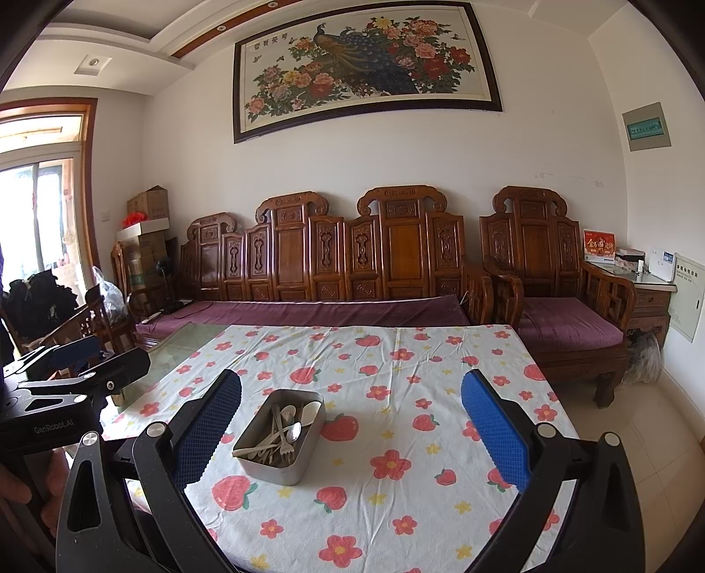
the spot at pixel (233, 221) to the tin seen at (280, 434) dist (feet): 5.5
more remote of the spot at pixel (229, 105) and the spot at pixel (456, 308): spot at pixel (229, 105)
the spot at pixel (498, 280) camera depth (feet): 3.4
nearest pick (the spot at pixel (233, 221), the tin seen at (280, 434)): tin seen at (280, 434)
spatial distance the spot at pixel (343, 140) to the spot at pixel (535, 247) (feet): 4.3
